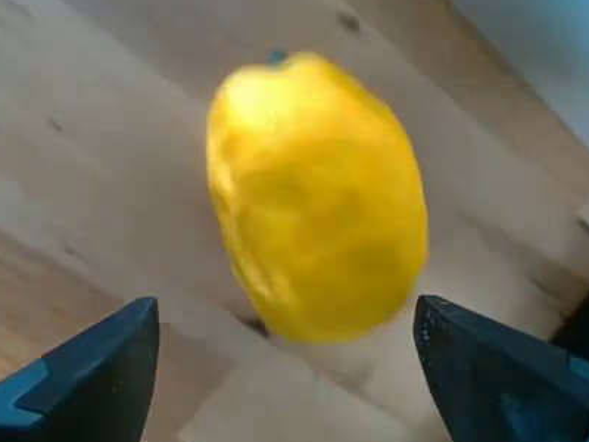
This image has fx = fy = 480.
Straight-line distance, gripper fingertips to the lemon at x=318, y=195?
Around 3.2 cm to the lemon at x=318, y=195.
